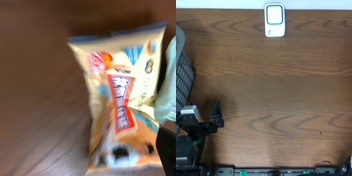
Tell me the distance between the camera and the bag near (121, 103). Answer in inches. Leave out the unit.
9.4
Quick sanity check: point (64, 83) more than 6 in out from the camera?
Yes.
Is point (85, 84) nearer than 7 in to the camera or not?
No.
